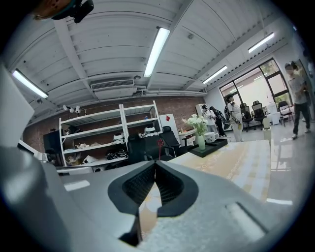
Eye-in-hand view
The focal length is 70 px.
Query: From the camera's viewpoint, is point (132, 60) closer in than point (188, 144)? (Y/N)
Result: Y
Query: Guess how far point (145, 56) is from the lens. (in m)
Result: 1.46 metres
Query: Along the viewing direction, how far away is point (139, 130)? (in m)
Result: 2.51 metres
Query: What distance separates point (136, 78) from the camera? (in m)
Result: 1.71 metres
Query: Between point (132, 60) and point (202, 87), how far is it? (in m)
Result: 3.95 metres
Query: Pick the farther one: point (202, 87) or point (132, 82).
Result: point (202, 87)
